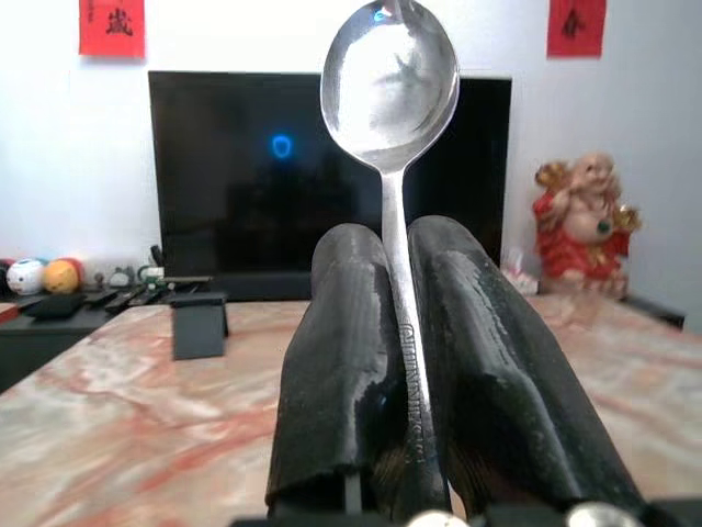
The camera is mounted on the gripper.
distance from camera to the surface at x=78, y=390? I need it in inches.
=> 18.7 in.
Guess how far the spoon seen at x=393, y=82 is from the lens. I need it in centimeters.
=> 11.6 cm.
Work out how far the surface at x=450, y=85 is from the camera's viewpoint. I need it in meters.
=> 0.115 m.
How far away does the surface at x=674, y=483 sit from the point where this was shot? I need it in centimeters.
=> 31.9 cm.
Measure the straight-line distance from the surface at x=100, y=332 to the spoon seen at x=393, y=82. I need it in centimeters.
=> 67.5 cm.
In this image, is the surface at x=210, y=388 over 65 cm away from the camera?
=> No.
